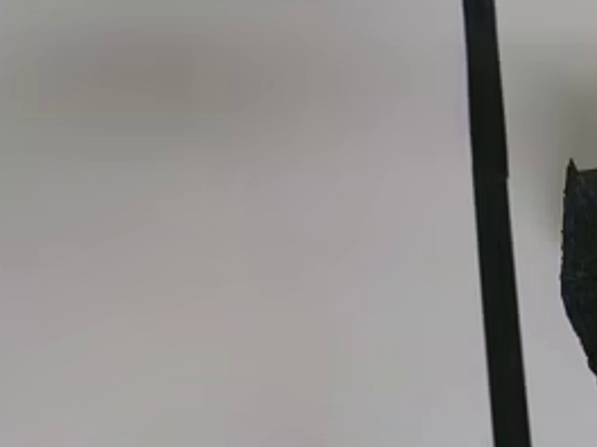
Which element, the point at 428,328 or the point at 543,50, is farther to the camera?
the point at 543,50

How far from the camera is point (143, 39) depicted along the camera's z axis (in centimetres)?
49.2

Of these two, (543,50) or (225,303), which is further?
(543,50)

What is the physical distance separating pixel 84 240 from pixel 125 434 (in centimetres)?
9.8

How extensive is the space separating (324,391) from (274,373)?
0.025 m

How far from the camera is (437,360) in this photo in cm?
43.7

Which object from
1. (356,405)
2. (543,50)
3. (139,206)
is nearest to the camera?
(356,405)

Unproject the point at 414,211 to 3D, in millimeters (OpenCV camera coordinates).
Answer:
(61, -7, 462)

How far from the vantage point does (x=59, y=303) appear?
0.444m

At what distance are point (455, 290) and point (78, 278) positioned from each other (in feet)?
0.615

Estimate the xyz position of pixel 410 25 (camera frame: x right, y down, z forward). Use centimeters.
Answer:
(6.4, -11.3, 49.7)

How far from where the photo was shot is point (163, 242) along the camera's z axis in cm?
45.4

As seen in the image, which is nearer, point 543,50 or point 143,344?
point 143,344

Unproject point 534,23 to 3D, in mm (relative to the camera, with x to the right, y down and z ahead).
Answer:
(136, -115, 499)

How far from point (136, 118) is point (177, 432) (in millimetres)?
164

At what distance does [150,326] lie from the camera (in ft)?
1.445

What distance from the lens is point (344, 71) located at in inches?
19.18

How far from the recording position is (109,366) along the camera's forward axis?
43.4 centimetres

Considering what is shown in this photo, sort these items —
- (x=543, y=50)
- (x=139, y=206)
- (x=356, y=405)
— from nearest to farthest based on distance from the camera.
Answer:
(x=356, y=405) → (x=139, y=206) → (x=543, y=50)

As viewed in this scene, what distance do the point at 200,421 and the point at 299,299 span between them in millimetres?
74

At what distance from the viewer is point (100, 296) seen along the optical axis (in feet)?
1.461

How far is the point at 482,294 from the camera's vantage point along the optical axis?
448 mm

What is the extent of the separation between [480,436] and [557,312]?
7.3 centimetres
